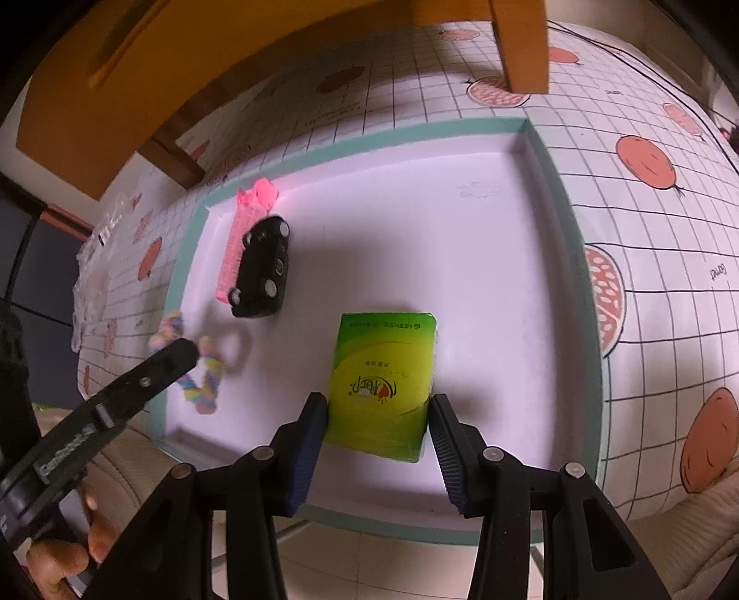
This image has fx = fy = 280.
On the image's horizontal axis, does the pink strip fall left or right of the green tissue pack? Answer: left
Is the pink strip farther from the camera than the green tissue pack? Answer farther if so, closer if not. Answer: farther
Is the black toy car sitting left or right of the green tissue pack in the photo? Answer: left
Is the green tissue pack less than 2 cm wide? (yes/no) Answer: no
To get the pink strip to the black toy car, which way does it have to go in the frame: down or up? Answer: down
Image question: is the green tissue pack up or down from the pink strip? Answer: down
